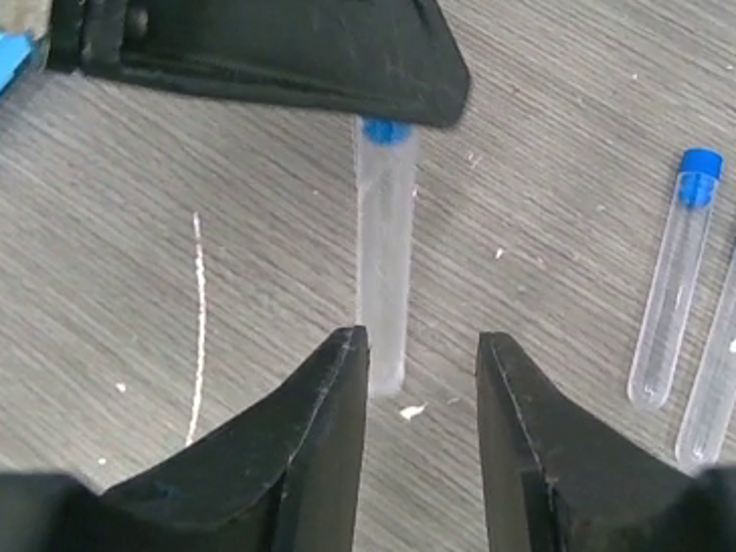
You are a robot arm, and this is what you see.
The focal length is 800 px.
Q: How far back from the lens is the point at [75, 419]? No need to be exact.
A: 26 centimeters
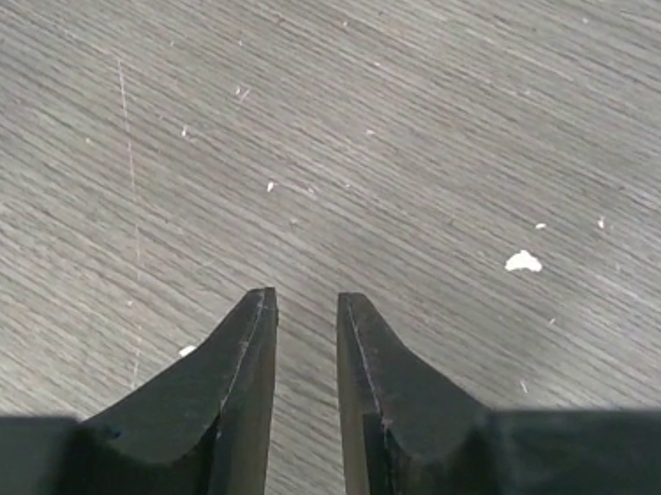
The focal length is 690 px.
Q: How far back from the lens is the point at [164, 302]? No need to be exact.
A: 22 centimeters
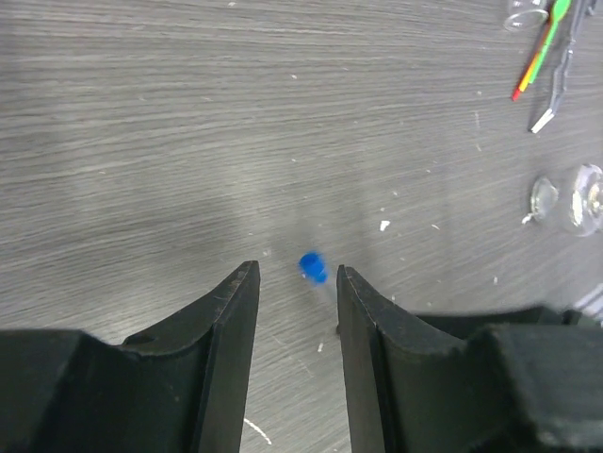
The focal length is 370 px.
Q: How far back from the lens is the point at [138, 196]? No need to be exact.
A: 19 centimeters
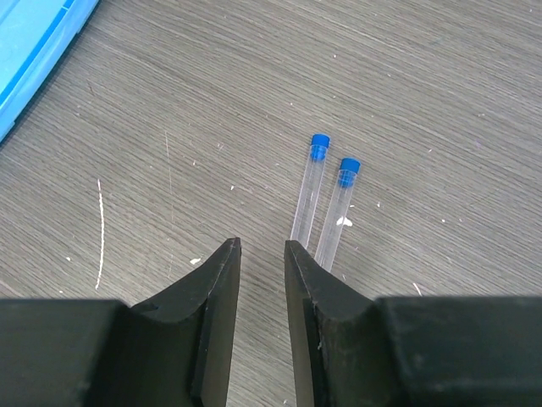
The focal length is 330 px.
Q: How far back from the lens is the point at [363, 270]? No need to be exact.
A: 22 centimeters
